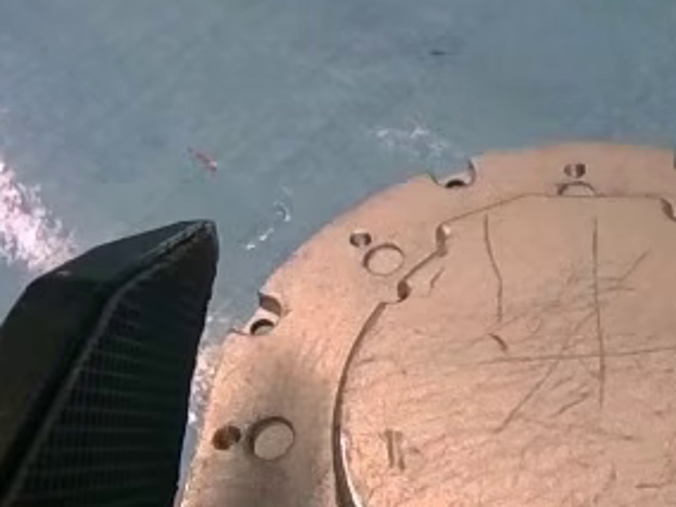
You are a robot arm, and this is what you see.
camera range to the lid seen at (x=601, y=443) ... 92 mm
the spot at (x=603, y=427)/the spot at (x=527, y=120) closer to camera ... The spot at (x=603, y=427)
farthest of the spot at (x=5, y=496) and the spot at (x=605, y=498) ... The spot at (x=605, y=498)
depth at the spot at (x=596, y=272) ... 106 mm
